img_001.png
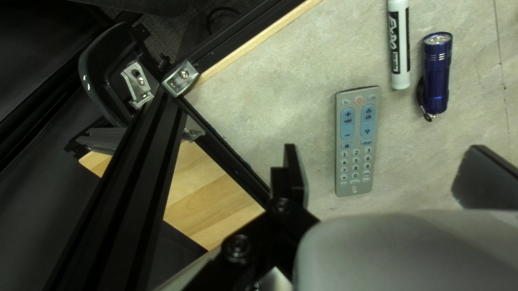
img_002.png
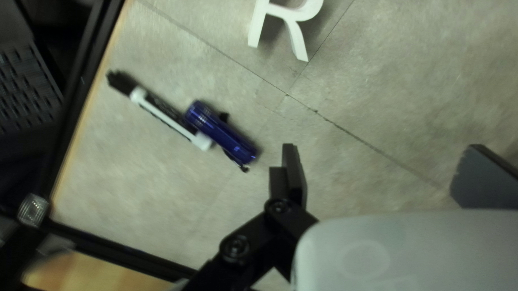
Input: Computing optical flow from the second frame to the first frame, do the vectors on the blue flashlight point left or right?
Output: right
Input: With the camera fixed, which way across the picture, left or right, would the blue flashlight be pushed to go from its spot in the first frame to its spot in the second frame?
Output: left
